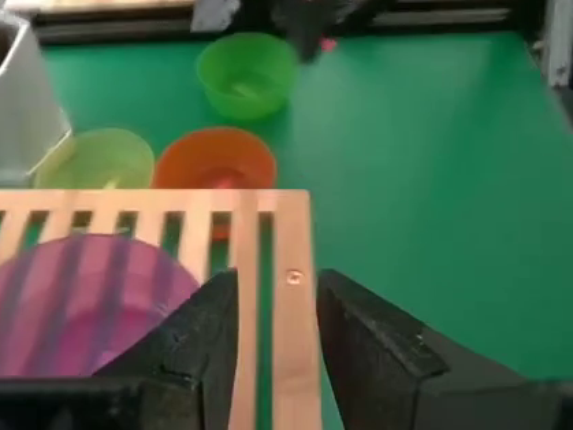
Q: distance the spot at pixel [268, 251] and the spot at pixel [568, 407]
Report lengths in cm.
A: 22.1
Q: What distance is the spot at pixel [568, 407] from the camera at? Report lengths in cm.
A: 3.8
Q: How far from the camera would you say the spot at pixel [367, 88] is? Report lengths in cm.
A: 59.9
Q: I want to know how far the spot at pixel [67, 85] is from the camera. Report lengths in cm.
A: 58.8
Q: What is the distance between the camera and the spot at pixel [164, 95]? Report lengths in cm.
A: 57.9
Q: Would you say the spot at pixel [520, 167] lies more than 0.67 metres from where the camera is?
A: No
